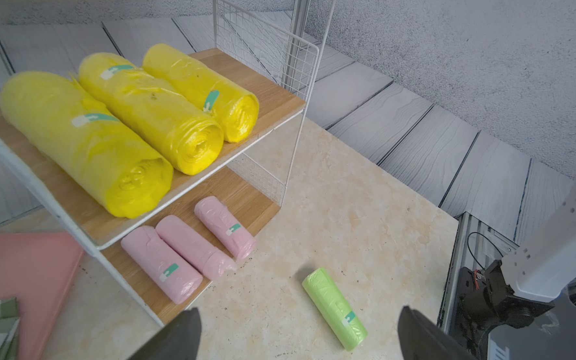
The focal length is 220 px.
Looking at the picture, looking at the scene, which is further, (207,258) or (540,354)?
(540,354)

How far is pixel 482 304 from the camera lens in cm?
39.9

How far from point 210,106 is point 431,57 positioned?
585 millimetres

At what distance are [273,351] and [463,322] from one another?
390 millimetres

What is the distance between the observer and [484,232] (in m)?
0.610

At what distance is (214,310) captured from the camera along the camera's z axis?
35.4cm

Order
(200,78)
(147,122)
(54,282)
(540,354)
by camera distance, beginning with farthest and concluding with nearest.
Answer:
1. (540,354)
2. (54,282)
3. (200,78)
4. (147,122)

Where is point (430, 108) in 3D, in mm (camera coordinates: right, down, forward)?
(393, -182, 601)

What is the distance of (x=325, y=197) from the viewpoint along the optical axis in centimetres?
56.6

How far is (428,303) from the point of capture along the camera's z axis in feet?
1.444

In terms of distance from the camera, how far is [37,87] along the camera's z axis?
0.582 feet

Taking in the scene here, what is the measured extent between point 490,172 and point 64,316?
0.944 metres

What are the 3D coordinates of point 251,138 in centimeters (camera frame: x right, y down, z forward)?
(-4.2, -4.5, 26.3)

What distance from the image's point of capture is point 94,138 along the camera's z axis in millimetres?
156

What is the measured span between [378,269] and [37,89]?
1.798ft

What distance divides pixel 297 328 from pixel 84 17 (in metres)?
0.574

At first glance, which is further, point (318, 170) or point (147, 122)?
point (318, 170)

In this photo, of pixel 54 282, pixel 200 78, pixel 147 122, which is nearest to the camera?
pixel 147 122

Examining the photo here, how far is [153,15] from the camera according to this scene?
16.57 inches

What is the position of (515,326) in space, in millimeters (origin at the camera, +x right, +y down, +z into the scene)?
(402, 242, 359)

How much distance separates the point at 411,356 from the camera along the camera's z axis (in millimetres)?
78

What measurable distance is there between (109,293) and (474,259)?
0.789 meters

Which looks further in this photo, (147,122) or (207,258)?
(207,258)
